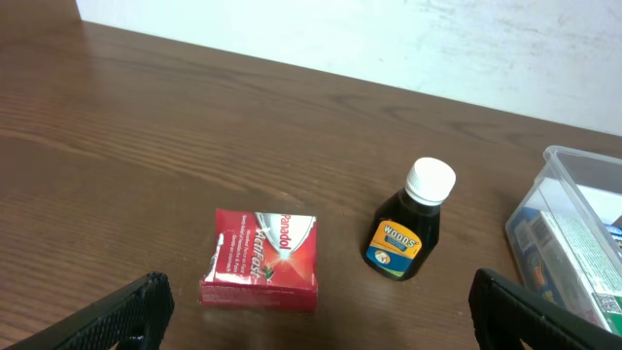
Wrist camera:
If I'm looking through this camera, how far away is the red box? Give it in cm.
23.3
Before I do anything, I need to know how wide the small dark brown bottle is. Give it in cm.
4.8
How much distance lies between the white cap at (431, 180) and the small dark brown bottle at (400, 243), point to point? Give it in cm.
6.1
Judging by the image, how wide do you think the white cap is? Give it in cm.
2.9
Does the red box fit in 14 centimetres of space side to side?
yes
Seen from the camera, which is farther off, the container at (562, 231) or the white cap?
container
